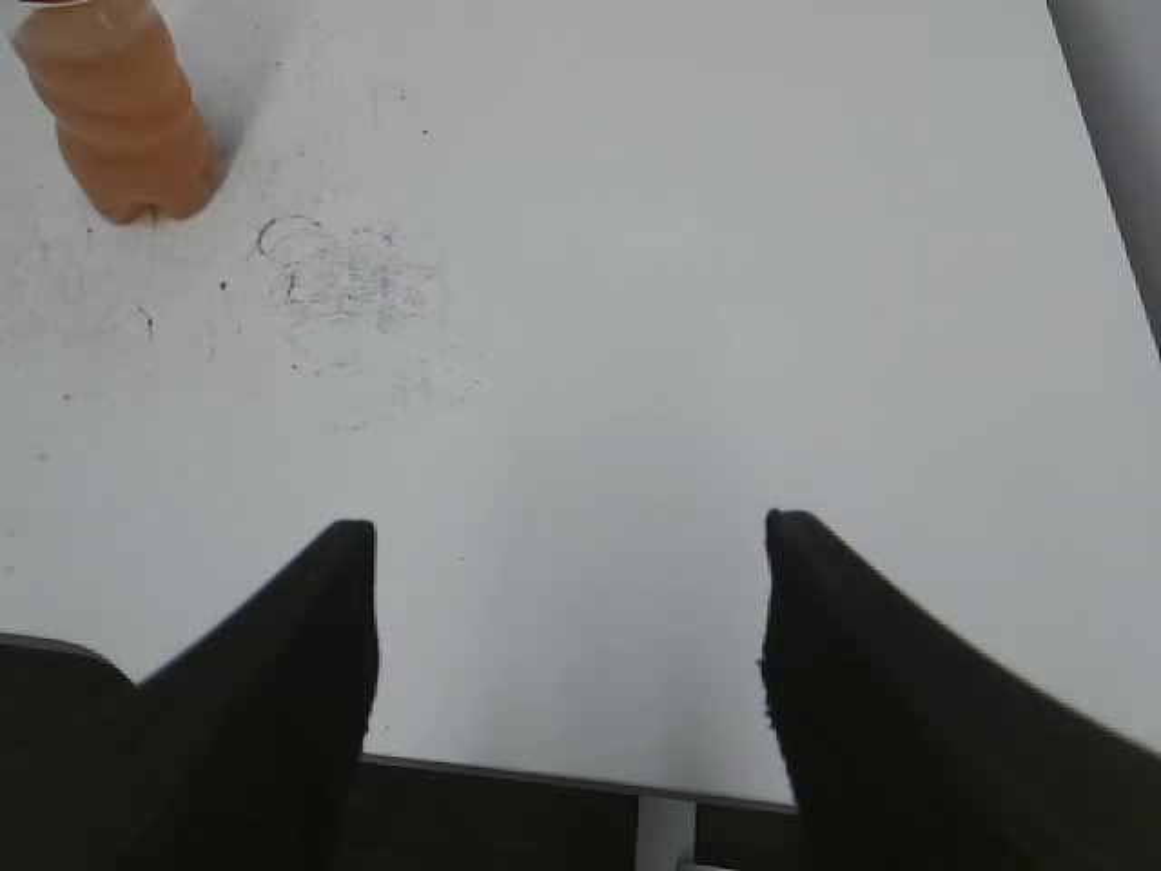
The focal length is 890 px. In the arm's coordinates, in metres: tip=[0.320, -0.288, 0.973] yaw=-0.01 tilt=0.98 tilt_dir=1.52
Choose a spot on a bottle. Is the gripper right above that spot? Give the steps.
Bottle: pixel (135, 140)
Where the gripper would land: (523, 806)
Gap right in the image: about -0.166 m
Gap up in the image: about 0.246 m
Image right, in the arm's axes = (cos(yaw), sin(yaw)) = (cos(-0.01), sin(-0.01)) = (1.000, -0.010)
Image up, in the arm's axes = (-sin(yaw), cos(yaw)) = (0.010, 1.000)
Move = gap right * image right + gap up * image up = -0.166 * (1.000, -0.010) + 0.246 * (0.010, 1.000) = (-0.164, 0.248) m
New position = tip + move = (0.320, -0.288) + (-0.164, 0.248) = (0.156, -0.040) m
Distance to move = sqrt((-0.164)^2 + 0.248^2) = 0.297 m
Lined up (within 0.02 m)? 0.297 >= 0.02, so no
